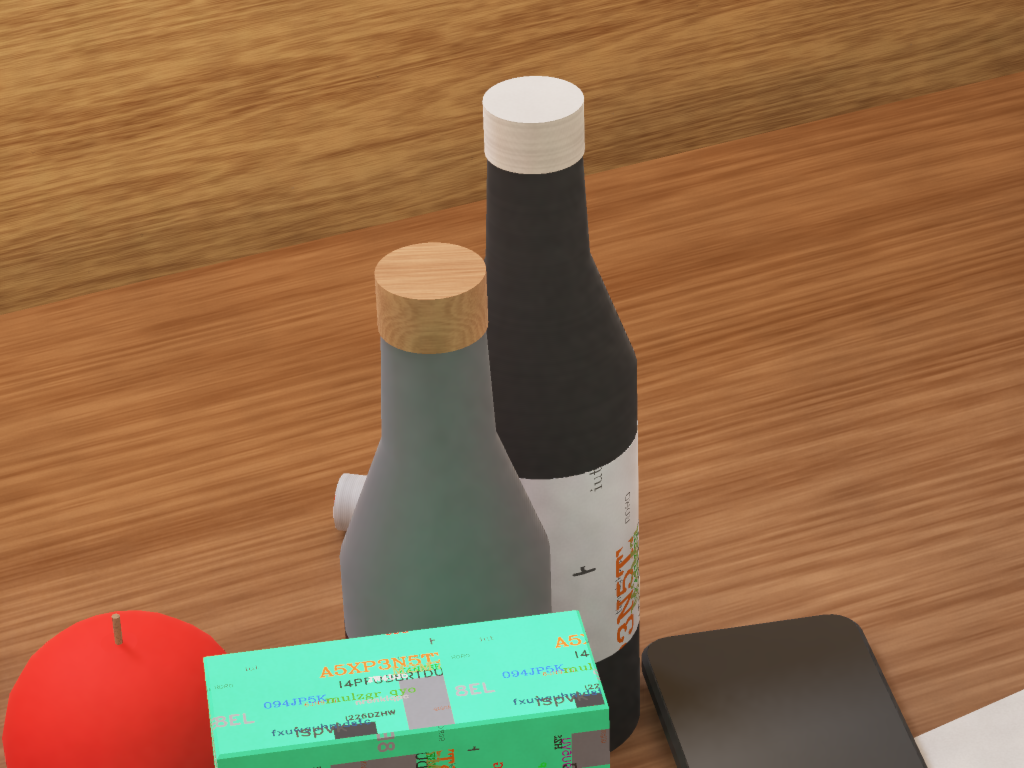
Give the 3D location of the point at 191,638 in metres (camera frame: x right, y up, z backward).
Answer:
(-0.100, -0.080, -0.956)

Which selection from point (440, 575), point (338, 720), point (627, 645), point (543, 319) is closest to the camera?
point (338, 720)

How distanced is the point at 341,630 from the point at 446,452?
250 mm

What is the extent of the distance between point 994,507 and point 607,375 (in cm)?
24.2

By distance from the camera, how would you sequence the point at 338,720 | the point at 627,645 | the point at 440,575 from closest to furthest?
the point at 338,720 → the point at 440,575 → the point at 627,645

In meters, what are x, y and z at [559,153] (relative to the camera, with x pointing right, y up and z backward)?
(0.014, 0.068, -0.899)

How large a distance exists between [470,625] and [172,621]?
0.23 meters

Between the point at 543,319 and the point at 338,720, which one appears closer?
the point at 338,720

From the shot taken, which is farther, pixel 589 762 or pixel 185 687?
pixel 185 687

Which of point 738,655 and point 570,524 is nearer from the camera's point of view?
point 570,524

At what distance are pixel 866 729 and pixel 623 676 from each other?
0.08 m

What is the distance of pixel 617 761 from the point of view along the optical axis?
3.299ft

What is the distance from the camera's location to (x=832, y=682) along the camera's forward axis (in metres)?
1.02

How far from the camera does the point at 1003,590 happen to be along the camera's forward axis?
42.42 inches

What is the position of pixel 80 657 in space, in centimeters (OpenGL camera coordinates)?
(-13.3, -8.4, -94.3)

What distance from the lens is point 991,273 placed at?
126.0 centimetres

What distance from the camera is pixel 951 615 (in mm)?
1066

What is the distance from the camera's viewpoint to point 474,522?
841mm

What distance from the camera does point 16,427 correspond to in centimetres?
118.4

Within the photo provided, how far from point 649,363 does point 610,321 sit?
0.898 feet

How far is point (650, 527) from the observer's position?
1116mm

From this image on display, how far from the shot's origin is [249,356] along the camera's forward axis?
48.14 inches

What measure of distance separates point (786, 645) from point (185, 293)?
0.35 meters
